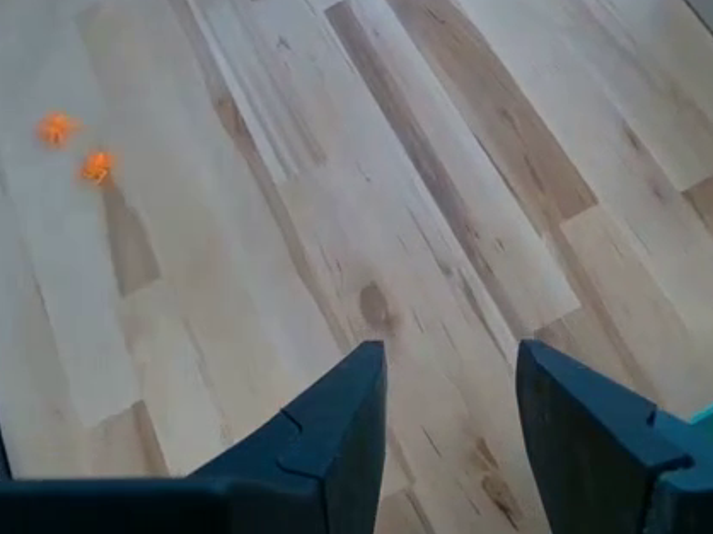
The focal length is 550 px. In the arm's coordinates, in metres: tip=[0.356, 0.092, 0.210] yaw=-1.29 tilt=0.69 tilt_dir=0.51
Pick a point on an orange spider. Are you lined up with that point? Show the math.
Orange spider: at (58, 125)
Spot straight below the gripper: (496, 415)
Gap right in the image ≈ -0.314 m
Gap up in the image ≈ 0.210 m
Image right, in the arm's axes = (cos(yaw), sin(yaw)) = (cos(-1.29), sin(-1.29)) = (0.277, -0.961)
Image up, in the arm's axes = (-sin(yaw), cos(yaw)) = (0.961, 0.277)
Move = gap right × image right + gap up × image up = -0.314 × (0.277, -0.961) + 0.210 × (0.961, 0.277) = (0.115, 0.360) m
New position = tip + move = (0.356, 0.092) + (0.115, 0.360) = (0.471, 0.452) m
Distance to move = √(0.115² + 0.360²) = 0.378 m
Lined up (within 0.02 m)? 0.378 ≥ 0.02, so no
